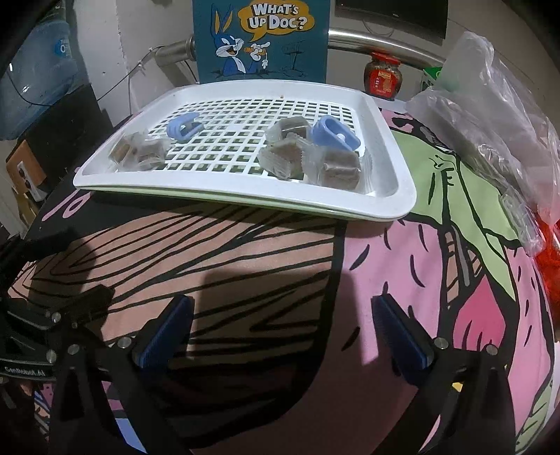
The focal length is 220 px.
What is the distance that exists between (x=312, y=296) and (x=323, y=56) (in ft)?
1.294

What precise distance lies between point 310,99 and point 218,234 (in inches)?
9.68

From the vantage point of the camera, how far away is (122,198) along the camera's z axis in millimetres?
167

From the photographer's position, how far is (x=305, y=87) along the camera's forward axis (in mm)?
256

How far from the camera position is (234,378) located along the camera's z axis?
0.290 feet

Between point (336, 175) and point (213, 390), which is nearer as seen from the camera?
point (213, 390)

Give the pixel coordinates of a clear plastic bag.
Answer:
(497,116)

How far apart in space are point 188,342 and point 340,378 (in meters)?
0.082

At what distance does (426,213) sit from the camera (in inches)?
5.94

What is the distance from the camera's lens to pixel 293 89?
26.0 centimetres

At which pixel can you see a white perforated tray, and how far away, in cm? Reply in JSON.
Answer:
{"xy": [396, 196], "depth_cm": 11.4}

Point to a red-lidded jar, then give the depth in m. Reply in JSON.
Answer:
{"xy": [382, 75], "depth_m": 0.308}

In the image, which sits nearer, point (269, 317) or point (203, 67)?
point (269, 317)

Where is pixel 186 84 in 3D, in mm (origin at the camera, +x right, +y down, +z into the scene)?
(-307, -485, 516)

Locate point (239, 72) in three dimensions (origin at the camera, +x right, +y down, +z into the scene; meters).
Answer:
(-0.083, -0.321, 0.330)

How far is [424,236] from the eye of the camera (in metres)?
0.137

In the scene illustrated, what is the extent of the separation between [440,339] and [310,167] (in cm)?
11.6

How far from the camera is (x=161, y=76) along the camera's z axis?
396mm

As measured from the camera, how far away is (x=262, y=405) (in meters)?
0.080

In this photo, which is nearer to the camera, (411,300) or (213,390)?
(213,390)
